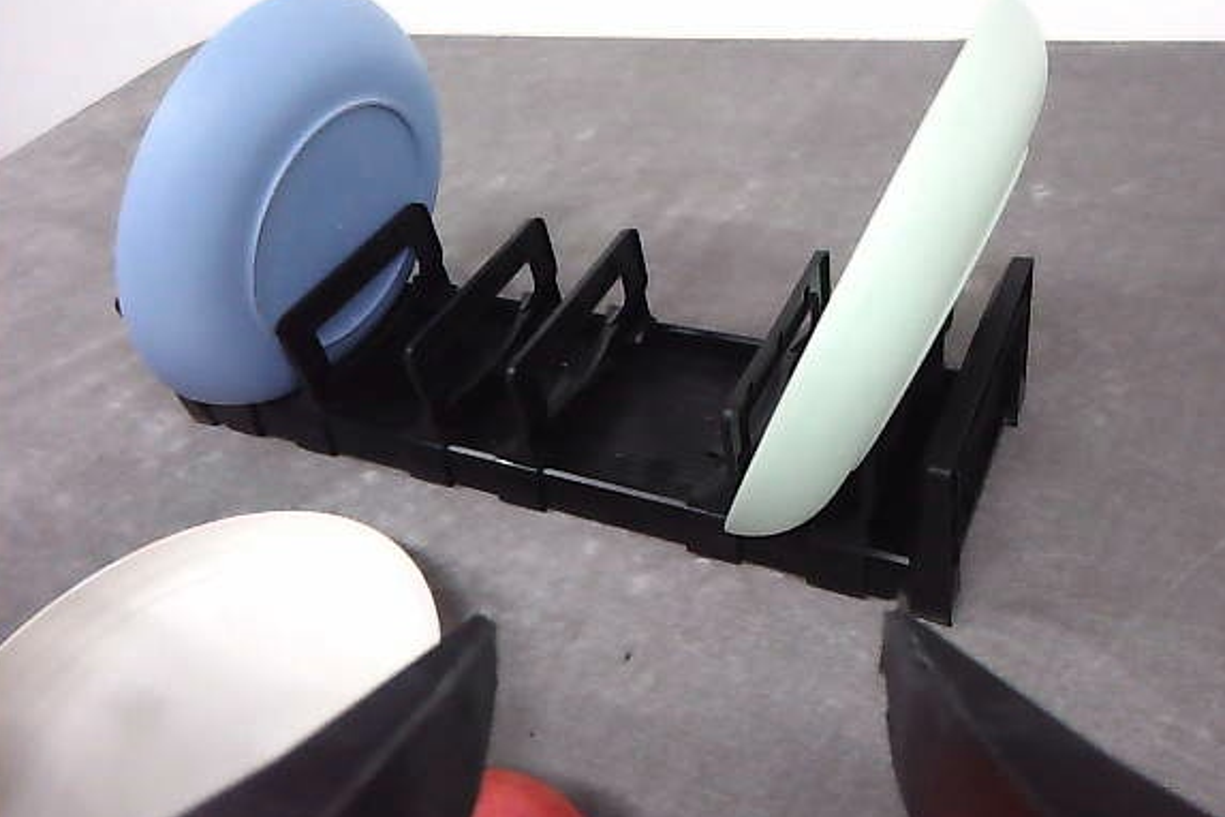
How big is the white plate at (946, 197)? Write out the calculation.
True span ≈ 16.5 cm
Endpoints: (766, 534), (1036, 28)
Span in the image = sqrt((1036 - 766)^2 + (534 - 28)^2) = 574 px
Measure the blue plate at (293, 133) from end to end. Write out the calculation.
True span ≈ 18.5 cm
Endpoints: (141, 356), (394, 22)
Span in the image = sqrt((394 - 141)^2 + (356 - 22)^2) = 419 px
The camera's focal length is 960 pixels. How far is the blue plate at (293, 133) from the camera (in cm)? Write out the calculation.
Depth = focal length * true span / span in the image = 960 * 18.5 / 419 = 42.4 cm
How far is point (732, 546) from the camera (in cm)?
37.9
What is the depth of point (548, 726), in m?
0.347
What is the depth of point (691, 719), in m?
0.339
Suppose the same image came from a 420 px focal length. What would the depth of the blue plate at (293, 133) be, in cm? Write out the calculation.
Depth = focal length * true span / span in the image = 420 * 18.5 / 419 = 18.5 cm
